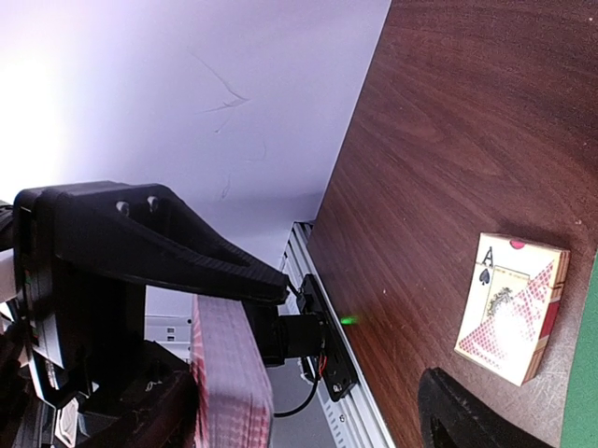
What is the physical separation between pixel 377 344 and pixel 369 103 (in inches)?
11.65

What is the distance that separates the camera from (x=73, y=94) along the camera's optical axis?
1.157ft

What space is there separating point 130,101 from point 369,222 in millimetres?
371

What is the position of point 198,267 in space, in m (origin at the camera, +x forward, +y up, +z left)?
(0.094, -0.014, 0.032)

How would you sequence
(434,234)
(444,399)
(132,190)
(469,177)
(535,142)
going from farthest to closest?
(434,234) > (469,177) > (535,142) > (132,190) > (444,399)

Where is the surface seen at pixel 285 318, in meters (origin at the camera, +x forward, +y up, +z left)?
(0.416, -0.132, 0.025)

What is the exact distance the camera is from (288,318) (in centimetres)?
41.7

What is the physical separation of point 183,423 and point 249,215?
1.605ft

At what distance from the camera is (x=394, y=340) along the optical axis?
1.008 ft

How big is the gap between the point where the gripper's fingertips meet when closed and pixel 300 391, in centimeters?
48.3

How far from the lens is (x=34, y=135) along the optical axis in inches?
14.41

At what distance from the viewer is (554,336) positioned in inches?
5.96

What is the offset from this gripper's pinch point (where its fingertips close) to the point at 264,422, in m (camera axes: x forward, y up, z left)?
(-0.035, 0.013, 0.010)

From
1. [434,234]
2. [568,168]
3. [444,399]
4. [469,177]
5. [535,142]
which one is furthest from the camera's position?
[434,234]

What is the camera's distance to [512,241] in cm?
17.6

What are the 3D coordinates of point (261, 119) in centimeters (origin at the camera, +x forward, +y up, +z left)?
(44.9, 15.1, 6.3)

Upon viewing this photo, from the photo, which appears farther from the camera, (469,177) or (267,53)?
(267,53)

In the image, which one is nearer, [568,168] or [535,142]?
[568,168]

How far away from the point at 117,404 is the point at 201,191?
43.5cm

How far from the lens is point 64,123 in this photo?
1.228 ft

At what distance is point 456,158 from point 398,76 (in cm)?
13.8

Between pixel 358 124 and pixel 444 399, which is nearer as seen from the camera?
pixel 444 399

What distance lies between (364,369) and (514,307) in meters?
0.227

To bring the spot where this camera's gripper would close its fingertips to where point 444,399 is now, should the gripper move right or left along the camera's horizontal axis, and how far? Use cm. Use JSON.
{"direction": "right", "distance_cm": 3.8}

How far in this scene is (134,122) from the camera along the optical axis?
1.341 feet

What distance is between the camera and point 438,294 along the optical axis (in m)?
0.259

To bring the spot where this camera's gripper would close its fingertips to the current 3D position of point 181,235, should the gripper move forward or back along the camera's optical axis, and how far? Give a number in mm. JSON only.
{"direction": "forward", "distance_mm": 37}
